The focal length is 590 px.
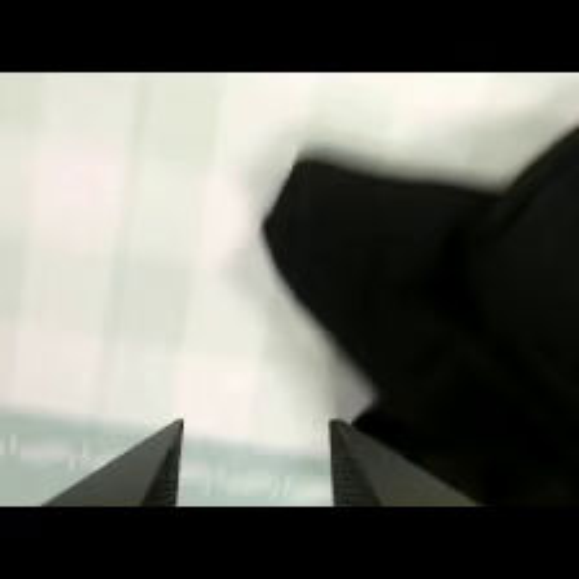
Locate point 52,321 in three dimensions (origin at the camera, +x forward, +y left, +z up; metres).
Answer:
(0.291, 0.097, 0.000)

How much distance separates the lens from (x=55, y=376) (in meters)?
0.297

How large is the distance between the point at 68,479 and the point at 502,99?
0.945ft

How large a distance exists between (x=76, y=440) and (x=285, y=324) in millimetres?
123

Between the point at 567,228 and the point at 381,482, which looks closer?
the point at 381,482

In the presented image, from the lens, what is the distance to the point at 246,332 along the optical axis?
0.984 ft

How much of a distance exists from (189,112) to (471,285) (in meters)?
0.161

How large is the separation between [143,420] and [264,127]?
0.517 ft

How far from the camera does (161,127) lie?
27.7cm

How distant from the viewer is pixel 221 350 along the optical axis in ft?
0.994

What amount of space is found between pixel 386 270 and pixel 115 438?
0.162m

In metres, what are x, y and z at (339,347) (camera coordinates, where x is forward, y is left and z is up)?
(0.304, -0.045, -0.013)

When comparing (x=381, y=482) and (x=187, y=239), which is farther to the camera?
(x=187, y=239)

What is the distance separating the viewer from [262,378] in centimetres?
30.9

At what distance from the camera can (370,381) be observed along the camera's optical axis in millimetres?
302

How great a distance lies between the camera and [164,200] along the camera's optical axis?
0.284 meters

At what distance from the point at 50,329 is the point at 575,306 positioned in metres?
0.261

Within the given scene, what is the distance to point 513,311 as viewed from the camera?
297mm

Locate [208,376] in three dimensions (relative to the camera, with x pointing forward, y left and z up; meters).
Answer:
(0.306, 0.022, -0.028)

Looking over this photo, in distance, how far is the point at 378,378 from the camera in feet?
0.984

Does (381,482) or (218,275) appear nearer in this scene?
(381,482)
